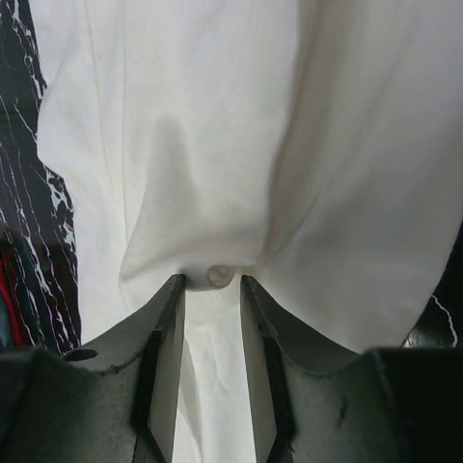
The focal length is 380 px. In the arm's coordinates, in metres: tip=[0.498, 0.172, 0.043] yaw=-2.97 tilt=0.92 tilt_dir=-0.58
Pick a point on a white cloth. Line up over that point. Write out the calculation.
White cloth: pixel (294, 144)
Going straight down, the gripper lands at: (240, 272)
Error right in the image: about 0.018 m
Error up in the image: about 0.053 m
Image right, in the arm's axes = (cos(yaw), sin(yaw)) = (cos(-2.97), sin(-2.97)) = (-0.985, -0.171)
Image up, in the arm's axes = (-sin(yaw), cos(yaw)) = (0.171, -0.985)
Move = error right * image right + error up * image up = 0.018 * (-0.985, -0.171) + 0.053 * (0.171, -0.985) = (-0.009, -0.055) m
New position = tip + move = (0.498, 0.172) + (-0.009, -0.055) = (0.489, 0.117) m
Distance to move = sqrt((-0.009)^2 + (-0.055)^2) = 0.056 m
Already lined up (within 0.02 m)? 0.056 >= 0.02, so no
